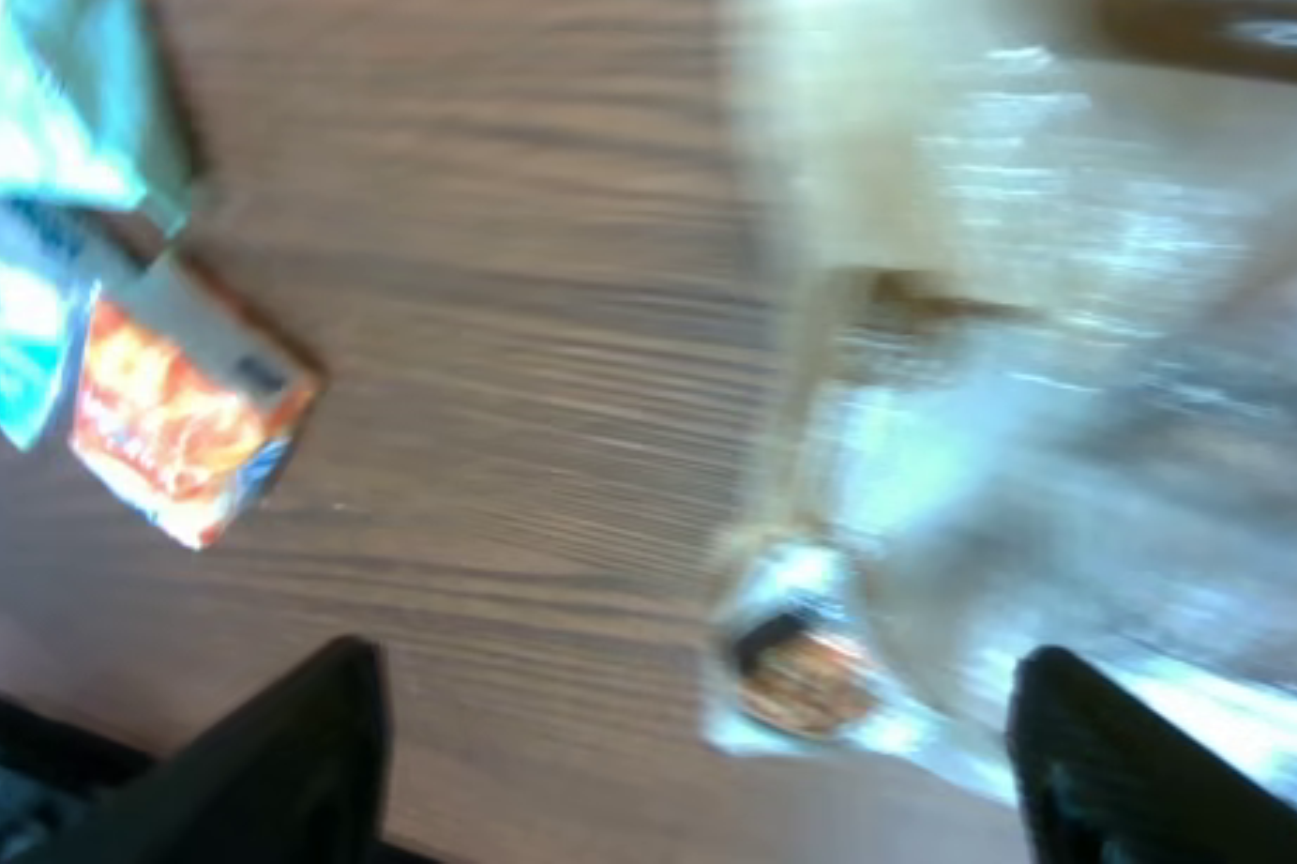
Measured from the camera, the orange packet at x=198, y=395 is 9 inches away.
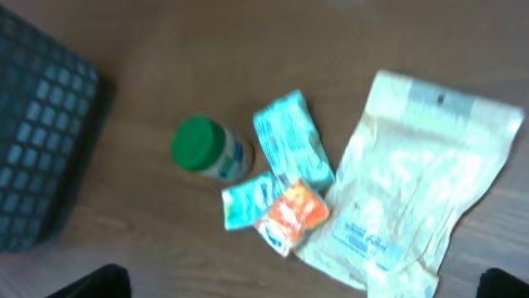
Measured from the camera, the orange packet at x=298, y=211 is 14 inches away.
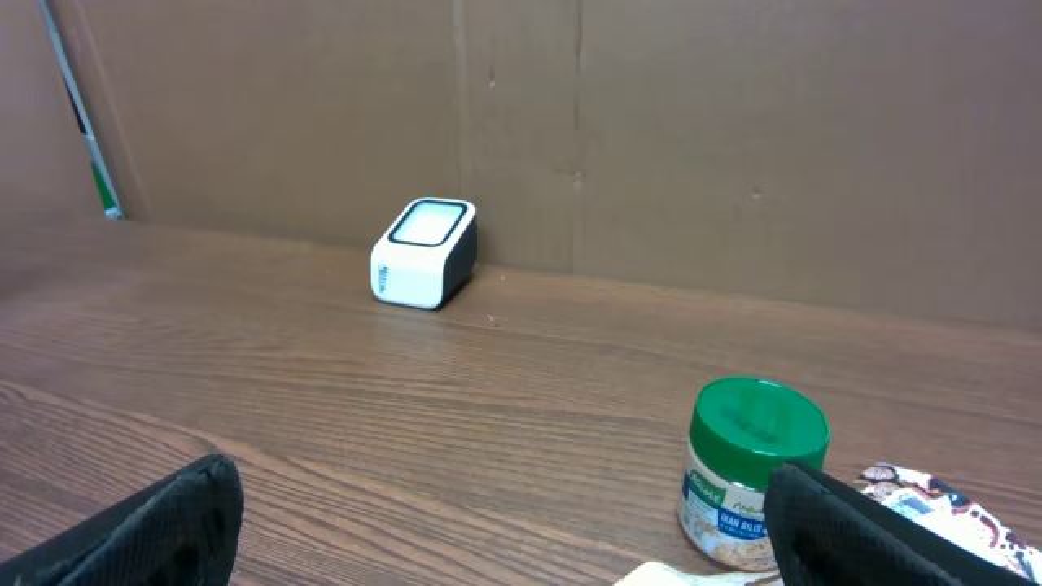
Measured from the camera, the white barcode scanner at x=425, y=251 is 22 inches away.
